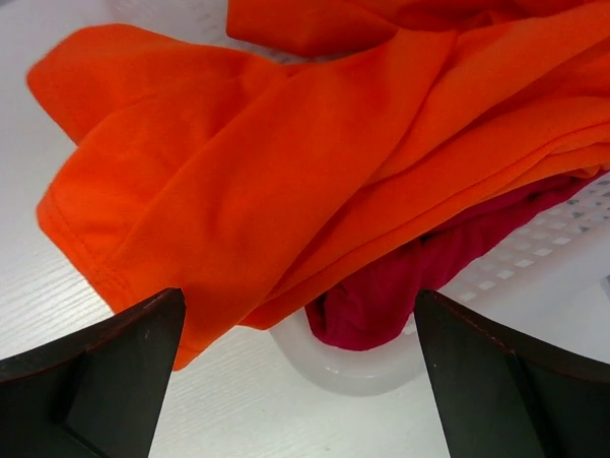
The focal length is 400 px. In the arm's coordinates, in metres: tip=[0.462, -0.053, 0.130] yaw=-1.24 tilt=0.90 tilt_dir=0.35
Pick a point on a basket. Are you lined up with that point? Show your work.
Basket: at (569, 248)
Going straight down, the gripper lands at: (298, 294)
Offset right in the image ≈ 0.120 m
Offset up in the image ≈ 0.019 m
Image right, in the arm's axes = (cos(yaw), sin(yaw)) = (cos(-1.24), sin(-1.24)) = (0.325, -0.946)
Image up, in the arm's axes = (-sin(yaw), cos(yaw)) = (0.946, 0.325)
Move = offset right · image right + offset up · image up = 0.120 · (0.325, -0.946) + 0.019 · (0.946, 0.325) = (0.057, -0.107) m
New position = tip + move = (0.462, -0.053) + (0.057, -0.107) = (0.519, -0.160) m
Distance to move = √(0.057² + (-0.107)²) = 0.121 m
Lined up (within 0.02 m)? 0.121 ≥ 0.02, so no
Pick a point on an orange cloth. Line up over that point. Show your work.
Orange cloth: at (235, 178)
Going straight down, the gripper lands at: (298, 294)
Offset right in the image ≈ -0.022 m
Offset up in the image ≈ 0.046 m
Image right, in the arm's axes = (cos(yaw), sin(yaw)) = (cos(-1.24), sin(-1.24)) = (0.325, -0.946)
Image up, in the arm's axes = (-sin(yaw), cos(yaw)) = (0.946, 0.325)
Move = offset right · image right + offset up · image up = -0.022 · (0.325, -0.946) + 0.046 · (0.946, 0.325) = (0.036, 0.036) m
New position = tip + move = (0.462, -0.053) + (0.036, 0.036) = (0.498, -0.017) m
Distance to move = √(0.036² + 0.036²) = 0.051 m
Lined up to begin with (within 0.02 m)? 0.051 ≥ 0.02, so no
